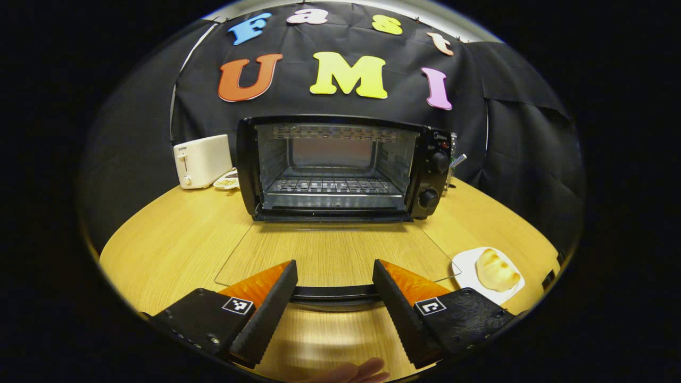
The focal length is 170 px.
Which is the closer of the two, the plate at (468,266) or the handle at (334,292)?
The handle.
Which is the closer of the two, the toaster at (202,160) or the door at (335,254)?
The door.
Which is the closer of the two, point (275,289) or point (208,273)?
Point (275,289).
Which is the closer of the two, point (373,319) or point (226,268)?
Point (373,319).
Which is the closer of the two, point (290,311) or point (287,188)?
Point (290,311).
